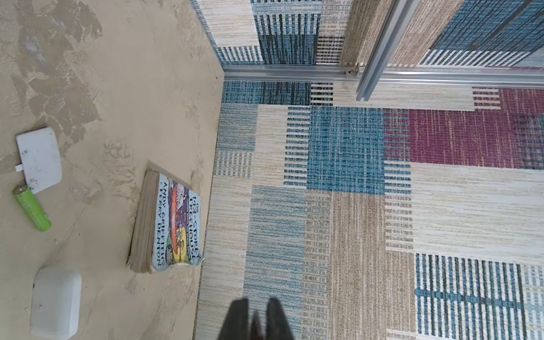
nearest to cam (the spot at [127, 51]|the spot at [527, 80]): The spot at [127, 51].
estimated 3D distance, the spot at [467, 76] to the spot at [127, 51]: 31.4 inches.
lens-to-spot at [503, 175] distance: 28.7 inches.
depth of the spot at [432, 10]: 22.3 inches.
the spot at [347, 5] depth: 22.6 inches.
